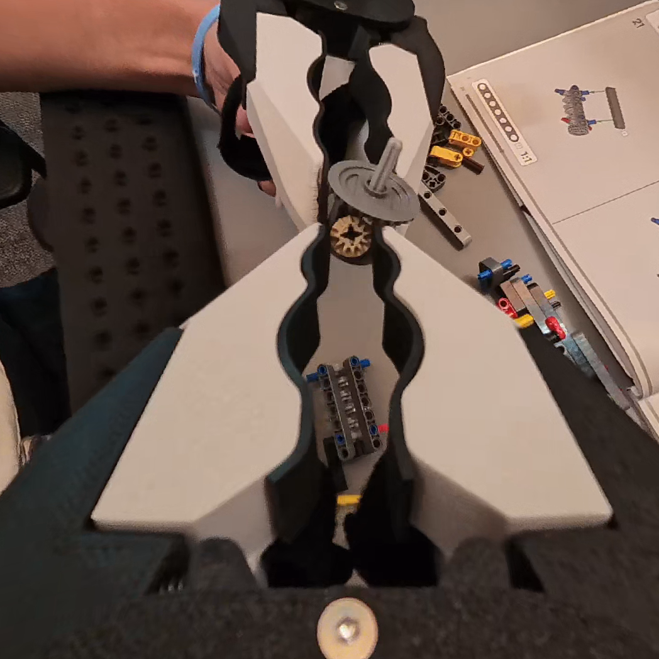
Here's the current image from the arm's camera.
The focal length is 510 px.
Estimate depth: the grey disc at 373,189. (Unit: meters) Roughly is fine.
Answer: ~0.15 meters
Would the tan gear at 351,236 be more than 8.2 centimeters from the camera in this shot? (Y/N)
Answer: Y
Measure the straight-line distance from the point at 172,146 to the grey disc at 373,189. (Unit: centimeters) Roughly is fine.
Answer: ~24 centimeters
